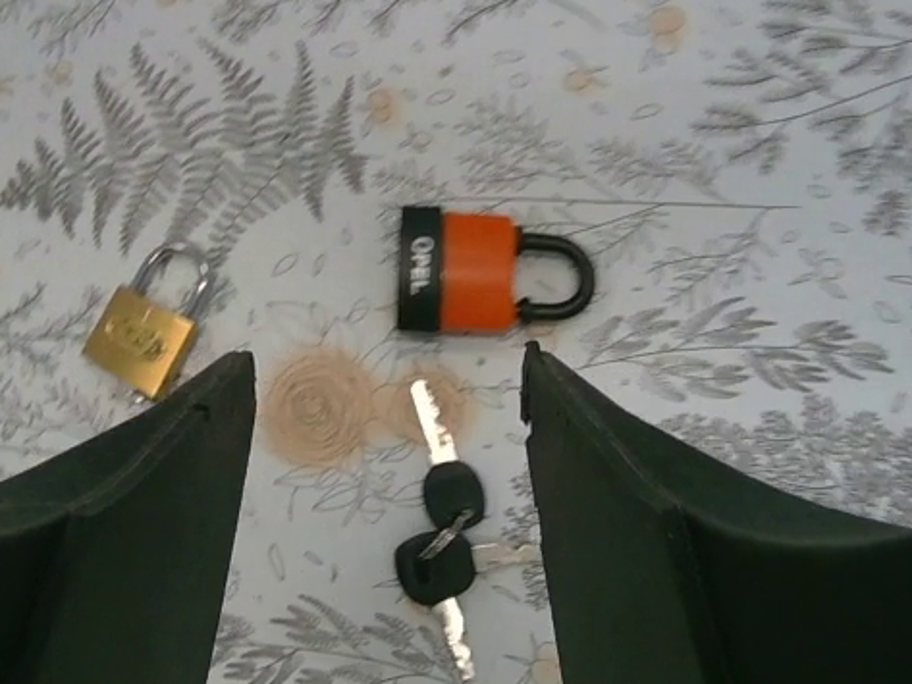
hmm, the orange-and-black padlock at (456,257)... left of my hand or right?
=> right
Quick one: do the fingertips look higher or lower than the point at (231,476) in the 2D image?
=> higher
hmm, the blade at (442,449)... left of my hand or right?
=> right
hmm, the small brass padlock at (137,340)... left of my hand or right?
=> left
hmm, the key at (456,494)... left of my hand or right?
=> right
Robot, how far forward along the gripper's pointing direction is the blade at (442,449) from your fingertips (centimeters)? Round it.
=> 5 cm
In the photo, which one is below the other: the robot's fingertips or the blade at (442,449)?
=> the blade at (442,449)
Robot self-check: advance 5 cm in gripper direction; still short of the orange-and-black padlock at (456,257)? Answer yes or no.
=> yes
